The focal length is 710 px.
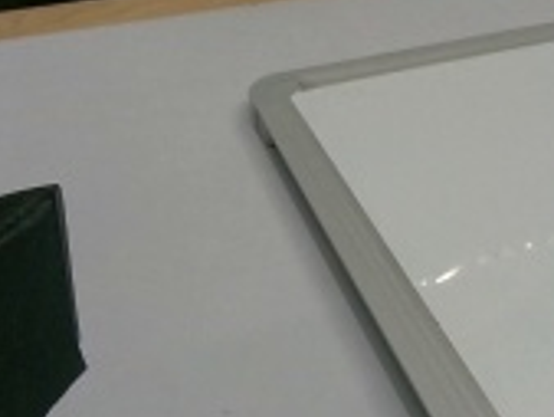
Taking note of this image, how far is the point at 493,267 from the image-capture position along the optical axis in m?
0.23

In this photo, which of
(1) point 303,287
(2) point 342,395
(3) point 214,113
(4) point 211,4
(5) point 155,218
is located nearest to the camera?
(2) point 342,395

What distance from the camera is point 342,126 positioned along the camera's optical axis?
295mm

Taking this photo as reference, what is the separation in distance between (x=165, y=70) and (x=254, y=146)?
0.294 ft

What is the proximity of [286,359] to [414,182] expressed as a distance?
3.51 inches

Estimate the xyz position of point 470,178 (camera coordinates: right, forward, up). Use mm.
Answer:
(73, 262, 11)

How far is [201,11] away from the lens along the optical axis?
1.379ft

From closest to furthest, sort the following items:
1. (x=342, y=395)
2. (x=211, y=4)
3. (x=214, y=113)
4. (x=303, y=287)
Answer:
1. (x=342, y=395)
2. (x=303, y=287)
3. (x=214, y=113)
4. (x=211, y=4)

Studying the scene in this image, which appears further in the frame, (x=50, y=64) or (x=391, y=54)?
(x=50, y=64)

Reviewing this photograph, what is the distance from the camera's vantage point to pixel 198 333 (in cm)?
22.3

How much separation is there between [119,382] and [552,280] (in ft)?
0.44

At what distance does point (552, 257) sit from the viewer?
227 millimetres

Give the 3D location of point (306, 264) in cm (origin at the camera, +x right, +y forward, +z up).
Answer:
(1.1, 24.3, -1.9)

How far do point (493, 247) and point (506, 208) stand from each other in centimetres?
2.1

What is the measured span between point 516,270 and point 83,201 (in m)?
0.16

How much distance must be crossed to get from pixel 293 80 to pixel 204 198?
79 millimetres

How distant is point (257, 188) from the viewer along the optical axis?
27.9cm

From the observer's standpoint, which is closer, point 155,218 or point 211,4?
point 155,218

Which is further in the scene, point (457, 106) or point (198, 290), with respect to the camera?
point (457, 106)

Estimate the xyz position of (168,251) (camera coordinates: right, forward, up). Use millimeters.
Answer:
(-37, 255, -15)

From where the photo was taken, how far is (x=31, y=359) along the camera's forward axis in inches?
3.25

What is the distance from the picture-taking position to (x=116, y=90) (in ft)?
1.16

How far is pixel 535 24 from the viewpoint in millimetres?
379
